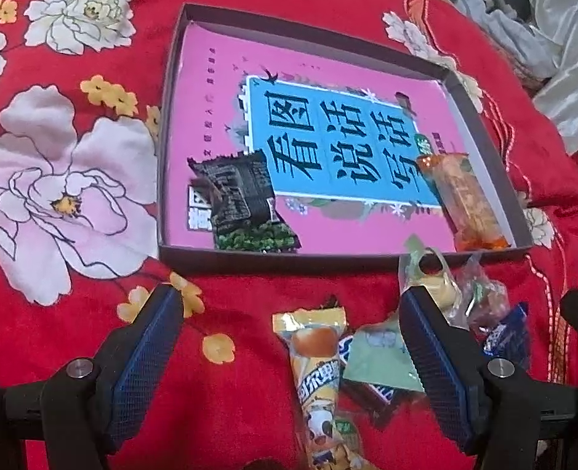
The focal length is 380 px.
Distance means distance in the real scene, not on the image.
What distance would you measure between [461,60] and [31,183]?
54.9 cm

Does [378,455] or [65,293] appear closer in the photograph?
[65,293]

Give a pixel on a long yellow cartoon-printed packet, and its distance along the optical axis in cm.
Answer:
(327, 410), 15.4 cm

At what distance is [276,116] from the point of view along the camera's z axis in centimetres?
28.5

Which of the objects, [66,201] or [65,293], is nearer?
[65,293]

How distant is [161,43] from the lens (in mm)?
280

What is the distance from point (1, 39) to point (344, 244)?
1.017 ft

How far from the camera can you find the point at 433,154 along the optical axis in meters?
0.334

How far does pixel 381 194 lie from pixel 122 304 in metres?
0.201

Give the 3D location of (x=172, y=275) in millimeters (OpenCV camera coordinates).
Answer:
(-58, 21, 184)

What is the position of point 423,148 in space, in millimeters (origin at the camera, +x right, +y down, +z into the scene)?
(126, -79, 333)

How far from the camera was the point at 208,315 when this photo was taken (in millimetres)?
190

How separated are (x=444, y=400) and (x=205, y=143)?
0.219m

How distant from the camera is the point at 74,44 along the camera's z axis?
0.221 m

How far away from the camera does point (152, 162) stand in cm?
22.5

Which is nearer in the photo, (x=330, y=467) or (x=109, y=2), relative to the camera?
(x=330, y=467)

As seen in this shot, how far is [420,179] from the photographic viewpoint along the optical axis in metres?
0.310

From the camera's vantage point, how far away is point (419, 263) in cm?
21.5
